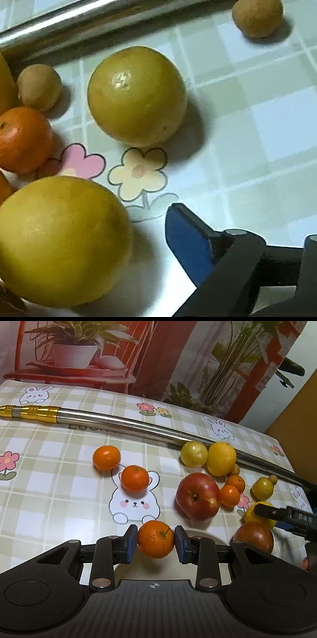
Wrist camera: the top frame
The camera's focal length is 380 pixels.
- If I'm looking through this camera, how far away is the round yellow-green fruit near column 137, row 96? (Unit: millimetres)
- About 168 millimetres
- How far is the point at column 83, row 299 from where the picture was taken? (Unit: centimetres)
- About 12.3 centimetres
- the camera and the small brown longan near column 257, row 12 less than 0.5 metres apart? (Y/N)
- Y
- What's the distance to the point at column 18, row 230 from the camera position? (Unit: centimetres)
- About 11.7 centimetres
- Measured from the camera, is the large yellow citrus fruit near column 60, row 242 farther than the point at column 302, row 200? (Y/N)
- N
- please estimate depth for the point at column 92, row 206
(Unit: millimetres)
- About 124 millimetres
